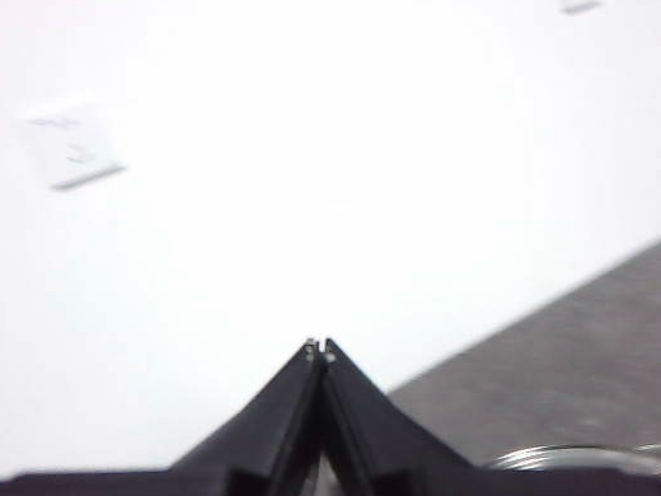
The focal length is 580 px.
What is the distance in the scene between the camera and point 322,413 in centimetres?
11.4

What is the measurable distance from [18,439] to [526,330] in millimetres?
771

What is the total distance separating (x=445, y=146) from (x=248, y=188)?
330 millimetres

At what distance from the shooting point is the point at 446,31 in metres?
0.889

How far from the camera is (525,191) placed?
3.287ft

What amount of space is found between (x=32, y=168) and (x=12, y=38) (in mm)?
150

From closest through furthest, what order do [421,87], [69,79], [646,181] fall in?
[69,79]
[421,87]
[646,181]

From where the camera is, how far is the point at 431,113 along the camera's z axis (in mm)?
903

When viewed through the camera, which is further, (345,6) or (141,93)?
(345,6)

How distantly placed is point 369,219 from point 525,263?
0.326m

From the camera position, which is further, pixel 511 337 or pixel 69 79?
pixel 511 337

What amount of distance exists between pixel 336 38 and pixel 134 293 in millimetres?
452

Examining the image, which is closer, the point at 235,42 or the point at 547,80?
the point at 235,42

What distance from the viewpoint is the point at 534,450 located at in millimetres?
511

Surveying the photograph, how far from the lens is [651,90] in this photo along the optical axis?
1079 mm

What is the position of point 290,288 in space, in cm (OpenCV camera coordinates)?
(-6.0, 6.0, 85.5)

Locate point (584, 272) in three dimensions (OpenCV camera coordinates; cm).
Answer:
(47.2, 4.6, 109.0)

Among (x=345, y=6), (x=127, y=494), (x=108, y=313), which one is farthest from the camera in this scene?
(x=345, y=6)

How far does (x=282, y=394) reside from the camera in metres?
0.102

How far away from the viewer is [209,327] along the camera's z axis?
81.4 cm

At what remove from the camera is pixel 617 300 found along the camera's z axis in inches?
38.08

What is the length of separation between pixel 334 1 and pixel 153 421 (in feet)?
2.099

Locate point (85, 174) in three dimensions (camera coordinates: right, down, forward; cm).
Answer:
(-30.6, -9.2, 71.7)
